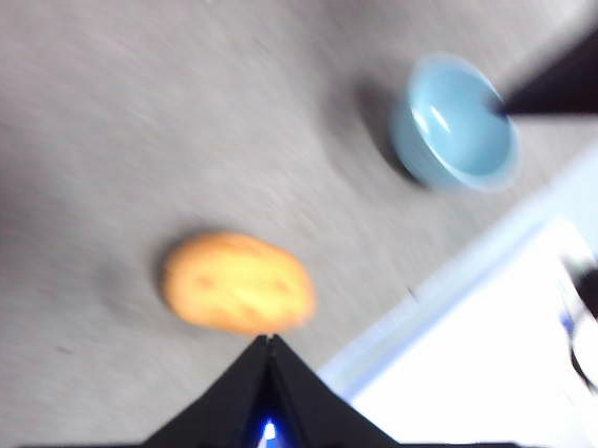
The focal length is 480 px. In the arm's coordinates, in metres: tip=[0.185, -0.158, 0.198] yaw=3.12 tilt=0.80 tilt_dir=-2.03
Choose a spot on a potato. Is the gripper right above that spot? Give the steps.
Potato: at (235, 282)
Spot straight below the gripper: (142, 404)
Gap right in the image ≈ 0.042 m
Gap up in the image ≈ 0.069 m
Image right, in the arm's axes = (cos(yaw), sin(yaw)) = (cos(3.12), sin(3.12)) = (-1.000, 0.022)
Image up, in the arm's axes = (-sin(yaw), cos(yaw)) = (-0.022, -1.000)
Move = gap right × image right + gap up × image up = 0.042 × (-1.000, 0.022) + 0.069 × (-0.022, -1.000) = (-0.044, -0.068) m
New position = tip + move = (0.185, -0.158) + (-0.044, -0.068) = (0.141, -0.226) m
Length of the move = √((-0.044)² + (-0.068)²) = 0.081 m
Lined up (within 0.02 m)? 0.081 ≥ 0.02, so no
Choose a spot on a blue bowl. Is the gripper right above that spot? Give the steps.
Blue bowl: at (451, 140)
Spot straight below the gripper: (142, 404)
Gap right in the image ≈ 0.271 m
Gap up in the image ≈ 0.248 m
Image right, in the arm's axes = (cos(yaw), sin(yaw)) = (cos(3.12), sin(3.12)) = (-1.000, 0.022)
Image up, in the arm's axes = (-sin(yaw), cos(yaw)) = (-0.022, -1.000)
Move = gap right × image right + gap up × image up = 0.271 × (-1.000, 0.022) + 0.248 × (-0.022, -1.000) = (-0.276, -0.242) m
New position = tip + move = (0.185, -0.158) + (-0.276, -0.242) = (-0.091, -0.400) m
Length of the move = √((-0.276)² + (-0.242)²) = 0.367 m
Lined up (within 0.02 m)? 0.367 ≥ 0.02, so no
